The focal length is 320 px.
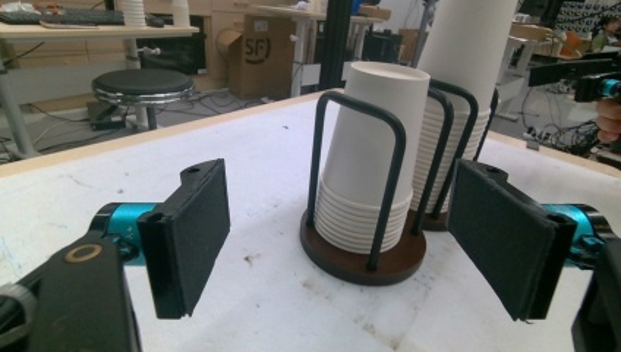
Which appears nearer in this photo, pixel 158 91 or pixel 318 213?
pixel 318 213

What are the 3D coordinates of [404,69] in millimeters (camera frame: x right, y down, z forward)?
(67, -73, 220)

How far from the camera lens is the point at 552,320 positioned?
22.0 cm

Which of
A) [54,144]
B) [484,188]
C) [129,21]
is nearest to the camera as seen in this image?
[484,188]

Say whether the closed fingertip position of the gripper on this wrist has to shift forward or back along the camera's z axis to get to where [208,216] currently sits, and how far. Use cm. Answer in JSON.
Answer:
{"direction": "back", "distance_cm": 2.2}

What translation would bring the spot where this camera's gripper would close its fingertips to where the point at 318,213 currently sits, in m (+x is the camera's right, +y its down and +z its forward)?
(-0.003, 0.024, 0.136)

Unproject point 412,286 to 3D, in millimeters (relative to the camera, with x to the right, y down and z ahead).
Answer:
(76, 82, 232)

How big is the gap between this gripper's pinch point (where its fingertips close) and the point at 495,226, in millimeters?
49

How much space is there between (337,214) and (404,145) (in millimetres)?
77

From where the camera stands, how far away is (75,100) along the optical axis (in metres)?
1.864

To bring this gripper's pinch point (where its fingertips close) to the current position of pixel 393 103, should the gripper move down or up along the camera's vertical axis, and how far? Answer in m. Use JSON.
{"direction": "up", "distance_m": 0.050}

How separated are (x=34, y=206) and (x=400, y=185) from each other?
0.988 feet

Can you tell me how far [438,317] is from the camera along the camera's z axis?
211 mm

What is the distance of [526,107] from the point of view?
3.036 metres

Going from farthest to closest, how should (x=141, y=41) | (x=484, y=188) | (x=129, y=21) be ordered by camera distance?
(x=141, y=41) → (x=129, y=21) → (x=484, y=188)

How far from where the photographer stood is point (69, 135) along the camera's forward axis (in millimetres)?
1637

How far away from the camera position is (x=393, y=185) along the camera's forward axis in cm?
19.2

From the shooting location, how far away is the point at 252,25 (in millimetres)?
2291

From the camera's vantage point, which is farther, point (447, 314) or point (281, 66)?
point (281, 66)

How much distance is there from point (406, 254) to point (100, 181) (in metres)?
0.294

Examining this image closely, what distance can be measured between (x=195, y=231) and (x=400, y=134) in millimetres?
129

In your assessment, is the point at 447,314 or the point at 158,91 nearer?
the point at 447,314

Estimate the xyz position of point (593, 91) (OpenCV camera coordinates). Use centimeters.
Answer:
(32.4, -9.4, 35.8)

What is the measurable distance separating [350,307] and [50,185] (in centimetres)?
29.5

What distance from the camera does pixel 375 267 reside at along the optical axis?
0.226m

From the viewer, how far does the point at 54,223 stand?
0.822ft

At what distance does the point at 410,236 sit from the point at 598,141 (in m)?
2.966
